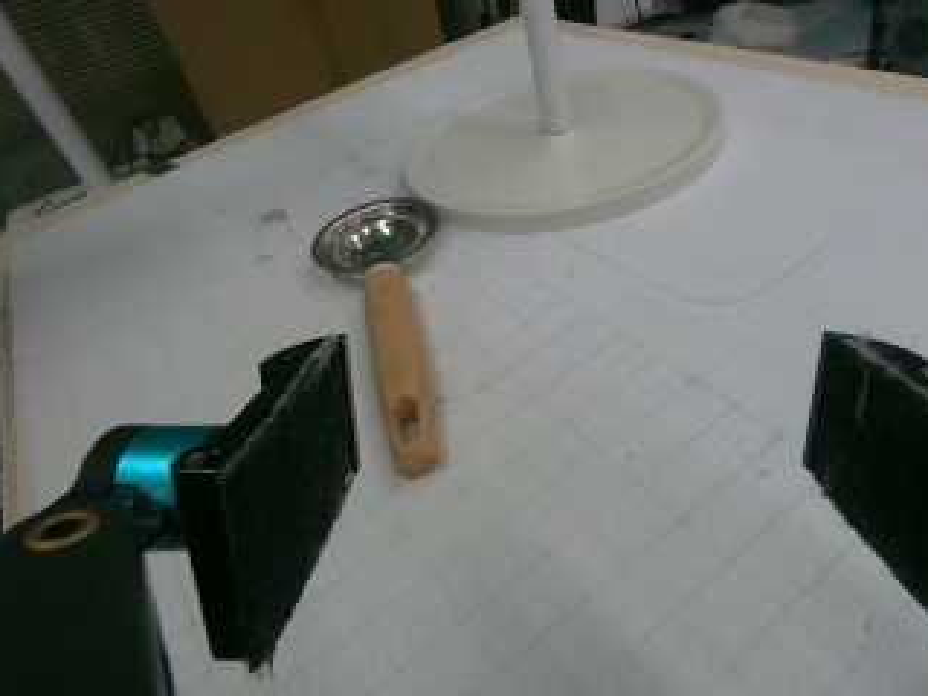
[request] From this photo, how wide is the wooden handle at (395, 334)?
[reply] 0.020 m
